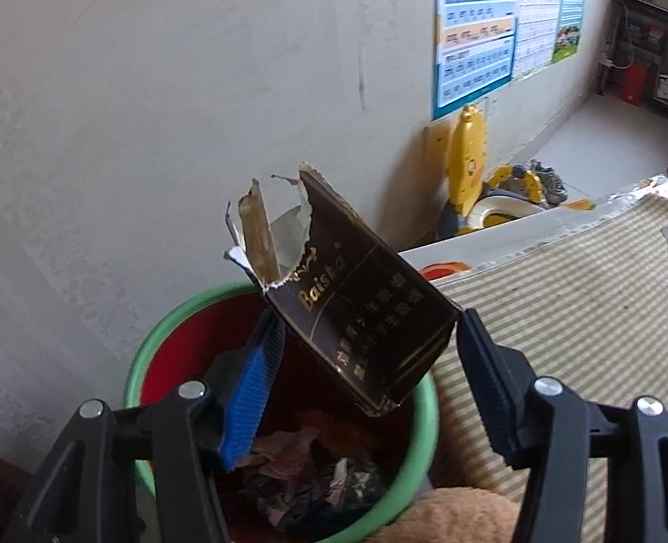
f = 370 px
### how far away is pixel [626, 478] from the camera in this shot
Options: 9.5 cm | 19.2 cm | 38.7 cm | 4.7 cm
4.7 cm

### Which of pixel [260, 258] or pixel [148, 20] is the shorter distance from the camera?
Options: pixel [148, 20] | pixel [260, 258]
pixel [260, 258]

### Looking at this photo, is pixel [134, 218] or pixel [429, 454] farther from where the picture was taken?
Options: pixel [429, 454] | pixel [134, 218]
pixel [134, 218]

### Which object has the greater depth, pixel [466, 215] or pixel [441, 331]?
Options: pixel [466, 215] | pixel [441, 331]
pixel [466, 215]

